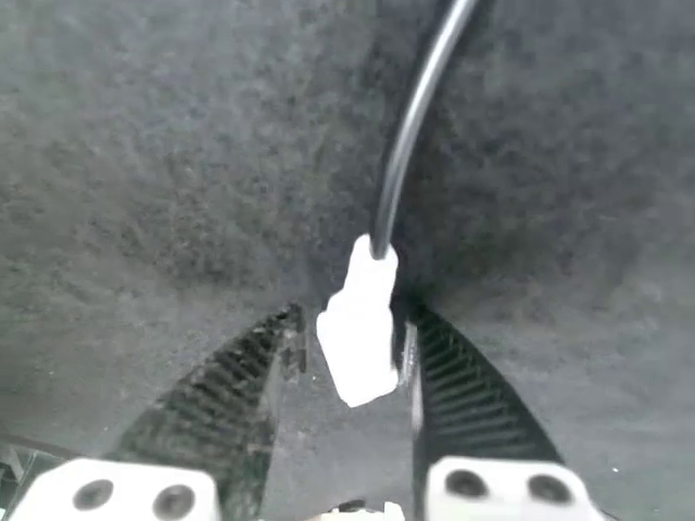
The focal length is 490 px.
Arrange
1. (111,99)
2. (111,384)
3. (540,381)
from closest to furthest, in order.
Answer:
(111,99) → (540,381) → (111,384)

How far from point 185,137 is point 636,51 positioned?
0.250 ft

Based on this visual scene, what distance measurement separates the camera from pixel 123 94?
8.7 centimetres

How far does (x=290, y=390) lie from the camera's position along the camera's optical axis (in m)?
0.162

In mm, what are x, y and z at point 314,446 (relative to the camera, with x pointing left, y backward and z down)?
(11, -195, 76)

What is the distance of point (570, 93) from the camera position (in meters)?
0.080

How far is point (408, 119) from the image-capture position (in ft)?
0.265

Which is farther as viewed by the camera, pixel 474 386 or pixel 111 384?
pixel 111 384

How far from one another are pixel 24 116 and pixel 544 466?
0.361 feet

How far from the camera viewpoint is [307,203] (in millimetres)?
102

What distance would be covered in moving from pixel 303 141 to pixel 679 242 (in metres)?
0.079

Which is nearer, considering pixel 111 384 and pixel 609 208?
pixel 609 208

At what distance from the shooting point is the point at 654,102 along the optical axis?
8.0 cm

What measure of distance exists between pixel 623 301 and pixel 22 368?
0.183 m

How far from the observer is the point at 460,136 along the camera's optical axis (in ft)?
0.286

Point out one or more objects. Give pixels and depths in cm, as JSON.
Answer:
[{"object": "white plug", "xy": [361, 327], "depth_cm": 11.0}]

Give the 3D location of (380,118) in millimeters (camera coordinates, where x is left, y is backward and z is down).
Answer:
(-7, -86, -23)

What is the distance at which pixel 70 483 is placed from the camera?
0.075m
